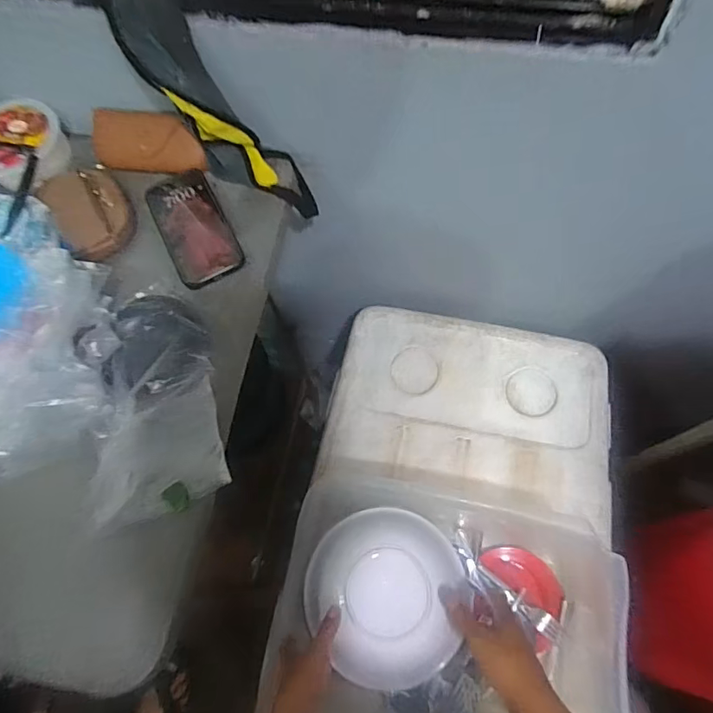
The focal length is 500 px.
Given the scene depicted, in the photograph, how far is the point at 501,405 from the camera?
32.67 inches

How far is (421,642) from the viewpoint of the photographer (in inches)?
21.17

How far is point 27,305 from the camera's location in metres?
0.42

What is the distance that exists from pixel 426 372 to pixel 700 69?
0.57 meters

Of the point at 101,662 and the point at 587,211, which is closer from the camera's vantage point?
the point at 101,662

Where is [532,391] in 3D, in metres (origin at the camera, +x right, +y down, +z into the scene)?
(0.294, 0.059, 0.827)

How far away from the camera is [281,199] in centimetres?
61.0

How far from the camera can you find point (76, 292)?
45.6 cm

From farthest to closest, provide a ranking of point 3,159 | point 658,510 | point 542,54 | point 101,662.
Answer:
point 658,510 → point 3,159 → point 542,54 → point 101,662

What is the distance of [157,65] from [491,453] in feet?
2.24

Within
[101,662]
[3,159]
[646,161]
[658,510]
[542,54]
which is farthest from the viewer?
[658,510]

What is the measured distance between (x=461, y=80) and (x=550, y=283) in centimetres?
39.4

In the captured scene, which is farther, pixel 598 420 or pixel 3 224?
pixel 598 420

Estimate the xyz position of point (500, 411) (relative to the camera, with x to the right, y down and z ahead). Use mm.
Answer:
(240, 92, 826)

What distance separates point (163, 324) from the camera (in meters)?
0.52

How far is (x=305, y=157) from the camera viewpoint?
650 millimetres

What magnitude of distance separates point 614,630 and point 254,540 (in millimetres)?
734

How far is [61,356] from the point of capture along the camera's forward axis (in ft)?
1.50

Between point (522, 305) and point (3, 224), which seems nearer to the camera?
point (3, 224)

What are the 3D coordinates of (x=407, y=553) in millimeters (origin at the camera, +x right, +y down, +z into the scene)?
(59, 231, 582)

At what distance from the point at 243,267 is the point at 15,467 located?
0.30 metres

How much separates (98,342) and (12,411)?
97 millimetres

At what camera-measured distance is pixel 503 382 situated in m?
0.84
